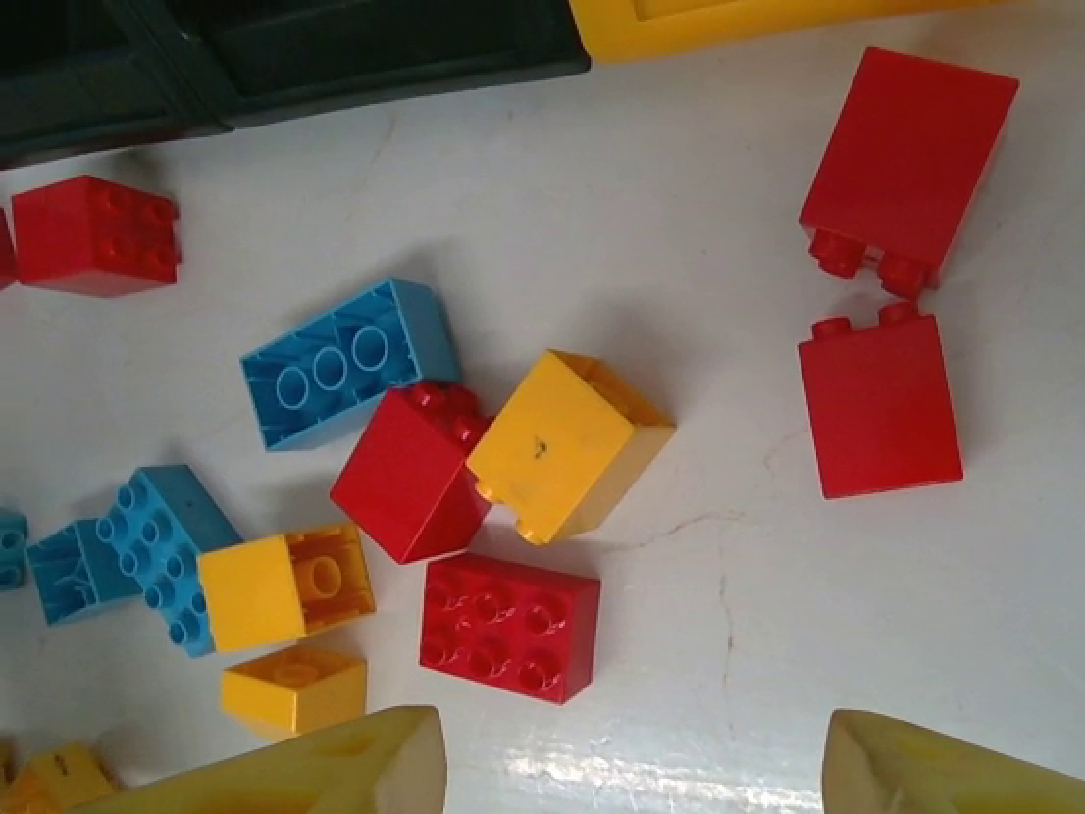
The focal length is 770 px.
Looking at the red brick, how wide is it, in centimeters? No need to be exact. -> I'd say 3 cm.
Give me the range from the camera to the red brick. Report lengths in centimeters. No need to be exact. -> It's roughly 21 cm from the lens.
